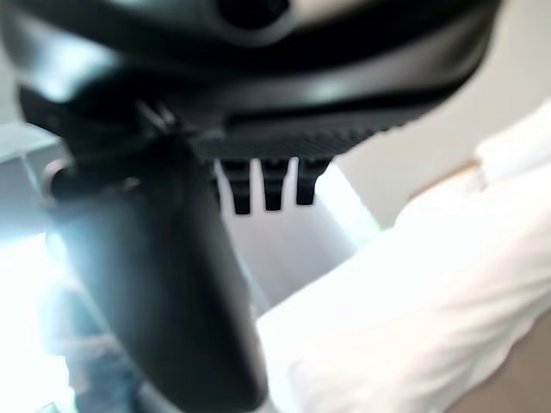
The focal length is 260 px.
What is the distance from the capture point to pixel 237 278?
0.089 meters

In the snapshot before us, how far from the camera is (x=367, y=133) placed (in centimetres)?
7.8

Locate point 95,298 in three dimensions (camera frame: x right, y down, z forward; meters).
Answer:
(-0.054, 0.025, 0.078)

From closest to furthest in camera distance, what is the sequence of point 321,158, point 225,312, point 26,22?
point 26,22 < point 225,312 < point 321,158

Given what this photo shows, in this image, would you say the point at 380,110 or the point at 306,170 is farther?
the point at 306,170

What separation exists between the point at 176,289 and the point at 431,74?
8.7cm

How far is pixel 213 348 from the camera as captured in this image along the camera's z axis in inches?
3.40

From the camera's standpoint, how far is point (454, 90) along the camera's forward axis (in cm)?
6.4

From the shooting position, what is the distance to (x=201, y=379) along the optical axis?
0.090 m

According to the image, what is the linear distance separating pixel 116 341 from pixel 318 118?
0.095m

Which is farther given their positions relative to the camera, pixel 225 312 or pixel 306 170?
pixel 306 170

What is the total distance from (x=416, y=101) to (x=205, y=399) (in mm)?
120

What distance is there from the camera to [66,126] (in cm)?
6.3

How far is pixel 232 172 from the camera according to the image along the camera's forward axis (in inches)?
5.50

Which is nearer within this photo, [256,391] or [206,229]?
[206,229]

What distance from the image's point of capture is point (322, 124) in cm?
6.9

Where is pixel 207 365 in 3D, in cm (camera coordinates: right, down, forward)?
(-2.3, 5.0, 8.7)

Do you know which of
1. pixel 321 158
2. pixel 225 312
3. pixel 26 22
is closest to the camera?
pixel 26 22

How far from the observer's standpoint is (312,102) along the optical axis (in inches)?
2.50

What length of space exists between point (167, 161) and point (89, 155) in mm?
18

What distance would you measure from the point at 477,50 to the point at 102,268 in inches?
4.32

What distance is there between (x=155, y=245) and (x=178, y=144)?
2.8 cm

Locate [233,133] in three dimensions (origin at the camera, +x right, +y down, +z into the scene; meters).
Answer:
(-0.011, -0.022, 0.070)
